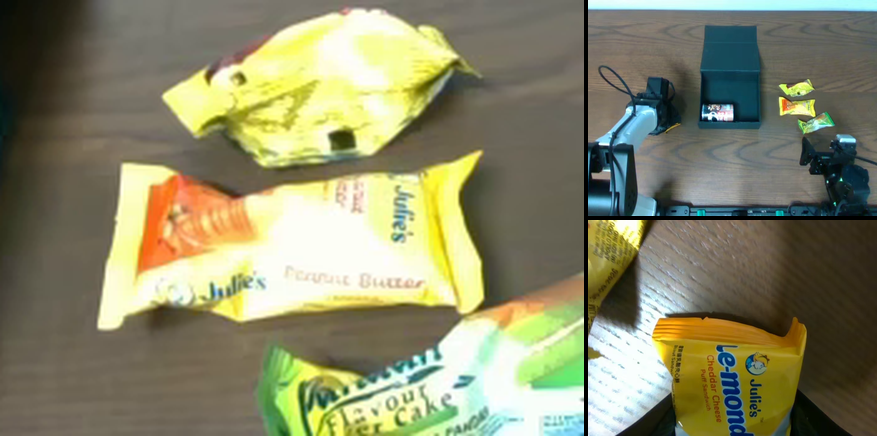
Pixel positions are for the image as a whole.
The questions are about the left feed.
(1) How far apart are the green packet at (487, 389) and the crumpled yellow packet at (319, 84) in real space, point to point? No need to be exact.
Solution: My estimate is 137 millimeters.
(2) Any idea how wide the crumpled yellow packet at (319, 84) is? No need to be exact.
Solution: About 52 millimeters, judging by the image.
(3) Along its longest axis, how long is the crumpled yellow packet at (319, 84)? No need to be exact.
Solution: About 86 millimeters.
